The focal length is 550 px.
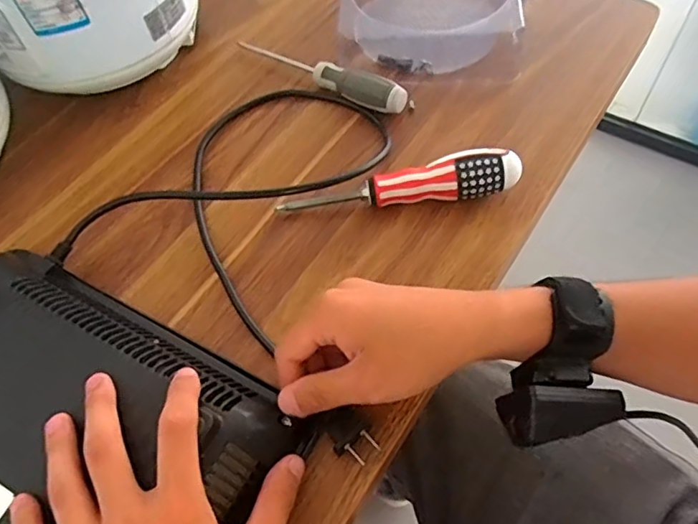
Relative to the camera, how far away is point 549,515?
449 millimetres

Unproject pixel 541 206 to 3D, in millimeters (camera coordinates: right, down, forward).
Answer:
(148, -43, 425)

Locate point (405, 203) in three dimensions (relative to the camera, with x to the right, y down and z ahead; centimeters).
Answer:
(4.4, -4.5, 42.5)

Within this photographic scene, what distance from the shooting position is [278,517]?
0.943 ft

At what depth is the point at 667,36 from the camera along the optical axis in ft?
4.05

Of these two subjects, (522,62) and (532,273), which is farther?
(532,273)

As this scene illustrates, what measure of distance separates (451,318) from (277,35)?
1.280 ft

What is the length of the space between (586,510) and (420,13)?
19.42 inches

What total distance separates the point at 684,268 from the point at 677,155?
0.936 ft

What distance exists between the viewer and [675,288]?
31.7 cm

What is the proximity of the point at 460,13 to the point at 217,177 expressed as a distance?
31.4 centimetres

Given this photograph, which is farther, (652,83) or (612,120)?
(612,120)

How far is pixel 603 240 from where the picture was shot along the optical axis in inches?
57.49

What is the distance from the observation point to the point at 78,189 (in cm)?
47.0

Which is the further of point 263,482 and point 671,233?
point 671,233

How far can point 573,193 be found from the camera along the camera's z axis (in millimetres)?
1450

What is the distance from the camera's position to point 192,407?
286 millimetres

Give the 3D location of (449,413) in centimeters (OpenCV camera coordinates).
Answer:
(9.4, 14.2, 51.7)

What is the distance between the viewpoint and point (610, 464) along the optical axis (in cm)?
46.8

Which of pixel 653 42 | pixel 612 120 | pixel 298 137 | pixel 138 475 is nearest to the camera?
pixel 138 475

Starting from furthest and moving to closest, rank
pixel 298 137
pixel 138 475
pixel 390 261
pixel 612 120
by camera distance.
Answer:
pixel 612 120
pixel 298 137
pixel 390 261
pixel 138 475

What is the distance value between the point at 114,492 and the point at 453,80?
425 mm

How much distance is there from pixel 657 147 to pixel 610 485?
1.19 metres
